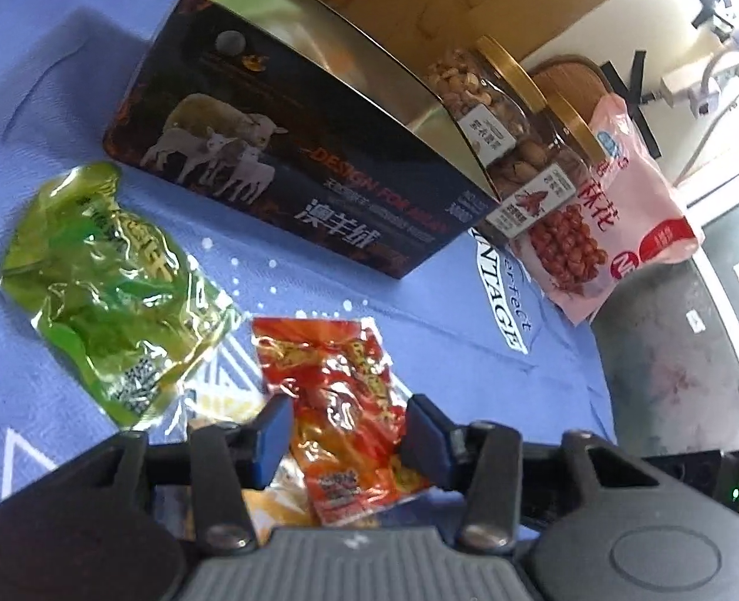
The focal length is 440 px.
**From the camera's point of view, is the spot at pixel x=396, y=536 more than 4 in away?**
no

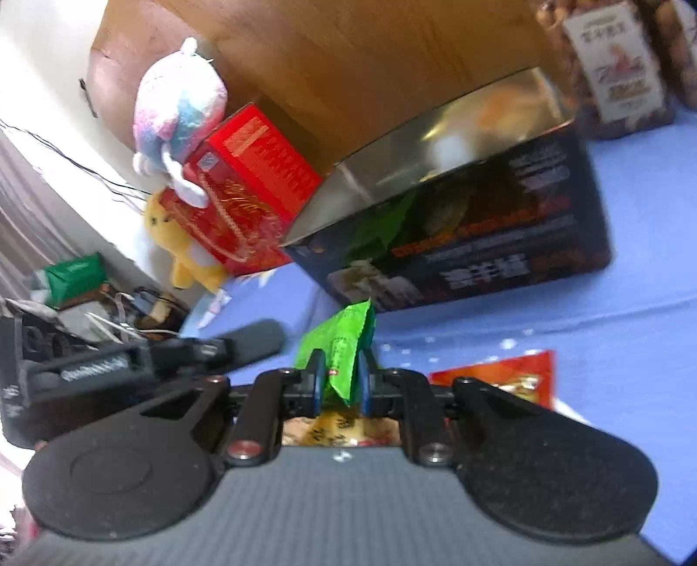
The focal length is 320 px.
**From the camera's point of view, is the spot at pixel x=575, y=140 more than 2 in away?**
yes

